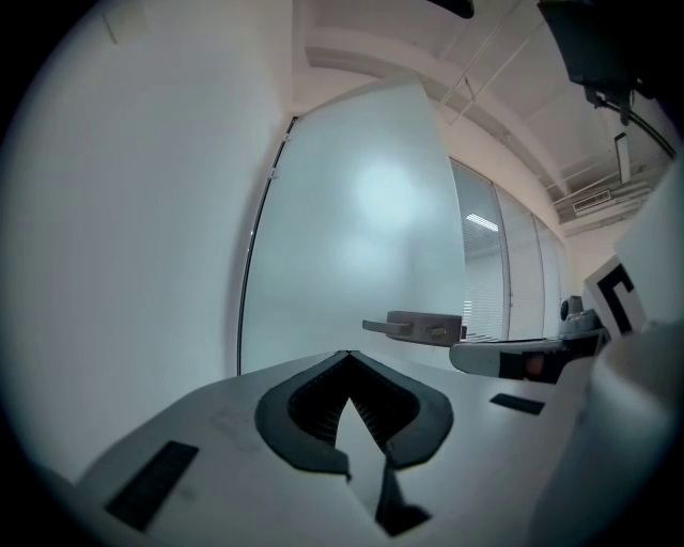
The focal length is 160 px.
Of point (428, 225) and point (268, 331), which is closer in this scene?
point (268, 331)

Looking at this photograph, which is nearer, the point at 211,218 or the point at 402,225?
the point at 211,218

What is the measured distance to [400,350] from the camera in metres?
0.84

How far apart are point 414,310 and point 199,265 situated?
1067mm

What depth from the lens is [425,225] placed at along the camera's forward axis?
38.99 inches

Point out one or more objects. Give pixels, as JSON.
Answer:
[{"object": "handle", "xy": [412, 325]}]

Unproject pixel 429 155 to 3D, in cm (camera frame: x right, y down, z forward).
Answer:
(71.1, -99.2, 109.8)

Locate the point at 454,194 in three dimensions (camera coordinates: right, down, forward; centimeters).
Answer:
(88.8, -62.8, 108.6)

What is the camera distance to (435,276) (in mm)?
956

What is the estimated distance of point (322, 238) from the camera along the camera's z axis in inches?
34.14

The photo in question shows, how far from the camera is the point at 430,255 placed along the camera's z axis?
96.7 cm

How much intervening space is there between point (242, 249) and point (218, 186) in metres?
0.35

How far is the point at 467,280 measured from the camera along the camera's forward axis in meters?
1.01

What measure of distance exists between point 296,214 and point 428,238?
2.737 feet

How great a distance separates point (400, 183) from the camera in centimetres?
100.2

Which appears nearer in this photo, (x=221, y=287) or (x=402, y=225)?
(x=221, y=287)

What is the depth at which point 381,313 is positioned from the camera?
87.0 centimetres

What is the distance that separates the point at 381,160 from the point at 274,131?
758mm
